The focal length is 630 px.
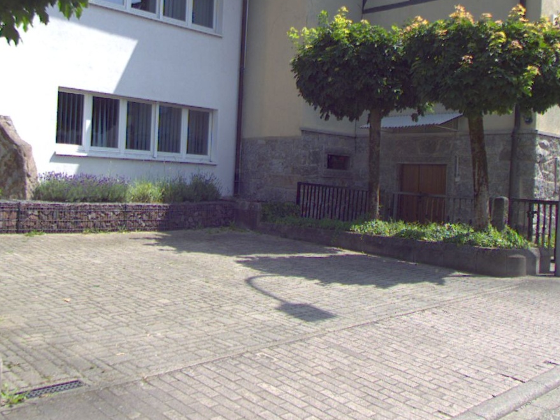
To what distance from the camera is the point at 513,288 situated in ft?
27.2

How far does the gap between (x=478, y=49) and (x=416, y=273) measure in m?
2.98

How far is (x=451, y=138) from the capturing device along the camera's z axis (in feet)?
44.4

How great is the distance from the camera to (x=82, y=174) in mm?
10987

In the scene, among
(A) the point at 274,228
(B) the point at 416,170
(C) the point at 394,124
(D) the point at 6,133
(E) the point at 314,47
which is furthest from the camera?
(B) the point at 416,170

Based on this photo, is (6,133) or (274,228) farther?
(274,228)

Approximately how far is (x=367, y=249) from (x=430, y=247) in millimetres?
1131

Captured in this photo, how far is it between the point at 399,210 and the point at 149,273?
830cm

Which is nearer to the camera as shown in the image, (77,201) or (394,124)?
(77,201)

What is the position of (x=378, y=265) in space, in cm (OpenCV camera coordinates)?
(134, 73, 917)

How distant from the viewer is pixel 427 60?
9208mm

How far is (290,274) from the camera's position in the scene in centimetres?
791

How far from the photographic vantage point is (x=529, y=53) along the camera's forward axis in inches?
342

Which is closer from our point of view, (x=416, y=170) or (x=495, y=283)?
(x=495, y=283)

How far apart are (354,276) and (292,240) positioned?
314 cm

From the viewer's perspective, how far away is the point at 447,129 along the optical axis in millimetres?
13632

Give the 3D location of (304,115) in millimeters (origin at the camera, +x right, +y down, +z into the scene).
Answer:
(489, -1965, 13784)

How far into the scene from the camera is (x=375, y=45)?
10.2 m

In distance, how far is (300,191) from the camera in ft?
45.0

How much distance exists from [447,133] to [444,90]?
4881 mm

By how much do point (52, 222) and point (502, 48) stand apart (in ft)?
23.3

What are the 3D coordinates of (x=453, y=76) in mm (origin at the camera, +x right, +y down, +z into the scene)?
(2261, -1710, 8701)

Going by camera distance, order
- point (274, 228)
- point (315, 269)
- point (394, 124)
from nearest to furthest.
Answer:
1. point (315, 269)
2. point (274, 228)
3. point (394, 124)
